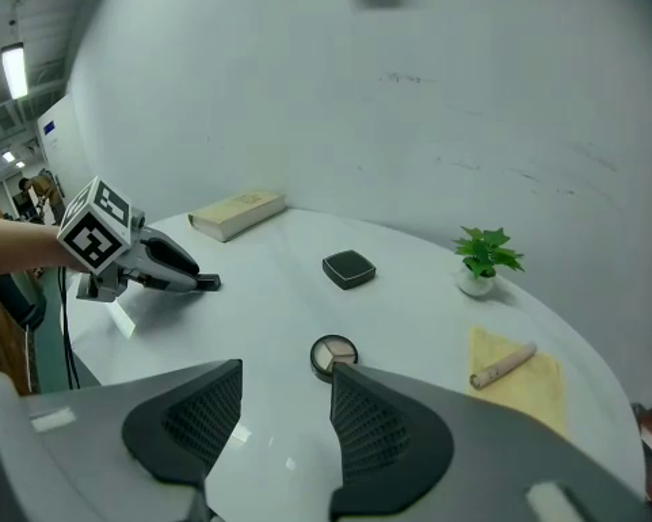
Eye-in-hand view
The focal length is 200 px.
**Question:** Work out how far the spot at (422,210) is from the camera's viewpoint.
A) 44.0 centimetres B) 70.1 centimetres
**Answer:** A) 44.0 centimetres

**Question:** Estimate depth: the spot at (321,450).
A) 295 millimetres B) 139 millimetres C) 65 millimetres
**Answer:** B) 139 millimetres

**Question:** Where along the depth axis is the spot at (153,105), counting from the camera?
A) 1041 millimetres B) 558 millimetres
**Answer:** B) 558 millimetres

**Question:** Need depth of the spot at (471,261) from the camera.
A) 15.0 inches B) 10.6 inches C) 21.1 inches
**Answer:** B) 10.6 inches

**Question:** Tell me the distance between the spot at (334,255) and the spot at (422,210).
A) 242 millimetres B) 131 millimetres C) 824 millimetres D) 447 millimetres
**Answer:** A) 242 millimetres

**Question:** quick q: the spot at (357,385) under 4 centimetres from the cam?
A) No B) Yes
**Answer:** A) No

